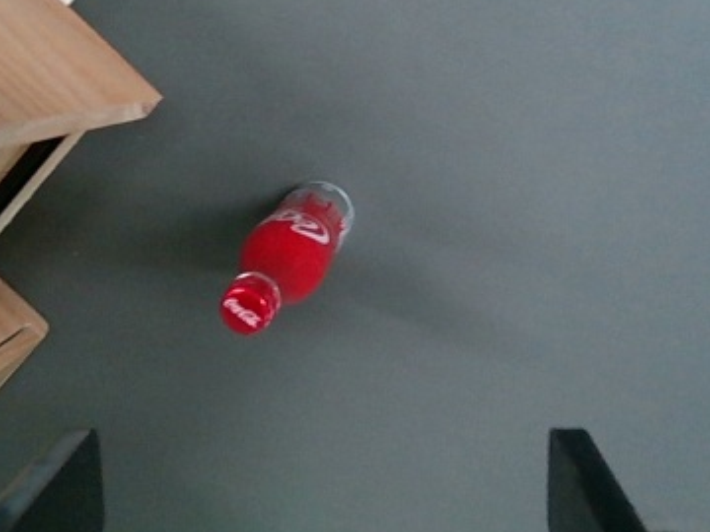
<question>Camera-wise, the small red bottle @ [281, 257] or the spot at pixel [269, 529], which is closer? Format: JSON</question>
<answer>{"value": "small red bottle @ [281, 257]"}</answer>
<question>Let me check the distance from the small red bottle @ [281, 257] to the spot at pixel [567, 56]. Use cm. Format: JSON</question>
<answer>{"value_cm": 24.8}</answer>
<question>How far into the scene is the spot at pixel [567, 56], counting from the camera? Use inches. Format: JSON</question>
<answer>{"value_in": 20.4}</answer>
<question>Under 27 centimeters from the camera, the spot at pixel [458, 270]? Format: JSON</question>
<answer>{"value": false}</answer>
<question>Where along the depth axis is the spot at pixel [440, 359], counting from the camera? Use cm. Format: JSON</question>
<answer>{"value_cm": 60.8}</answer>
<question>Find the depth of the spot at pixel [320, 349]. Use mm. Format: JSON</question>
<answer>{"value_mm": 618}</answer>
